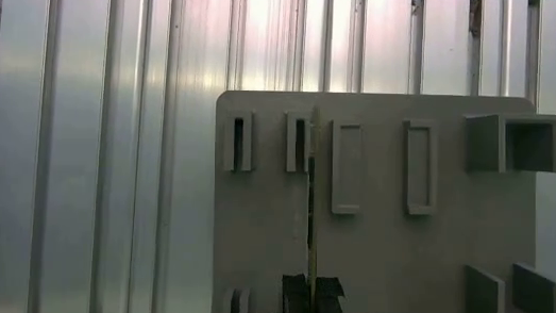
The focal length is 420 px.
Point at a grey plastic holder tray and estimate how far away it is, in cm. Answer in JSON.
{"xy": [423, 230], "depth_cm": 26.7}
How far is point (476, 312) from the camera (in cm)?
25.3
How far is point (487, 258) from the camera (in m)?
0.267
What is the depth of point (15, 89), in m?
0.274
